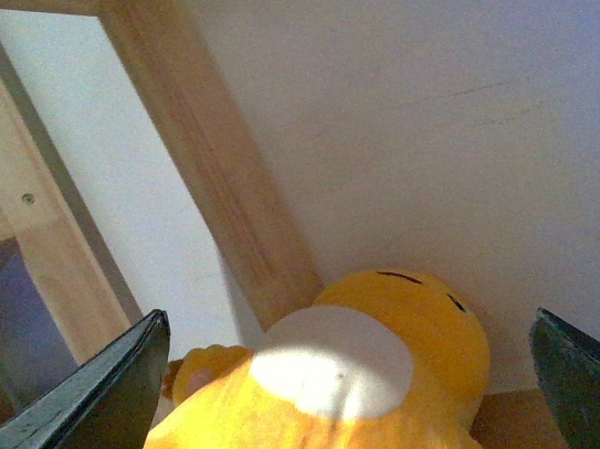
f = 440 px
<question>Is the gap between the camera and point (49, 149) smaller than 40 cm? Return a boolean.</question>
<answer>False</answer>
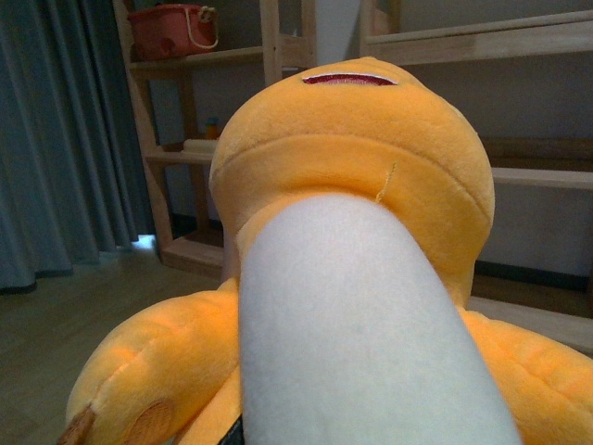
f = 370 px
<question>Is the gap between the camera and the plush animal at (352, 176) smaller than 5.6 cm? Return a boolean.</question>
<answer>False</answer>
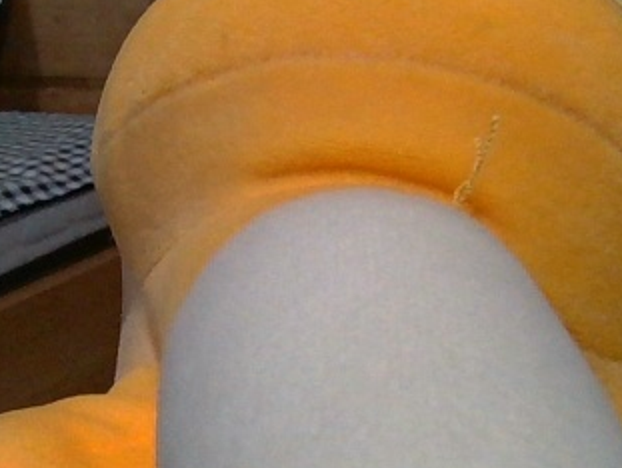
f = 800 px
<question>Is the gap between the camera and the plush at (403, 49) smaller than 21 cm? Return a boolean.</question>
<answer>True</answer>
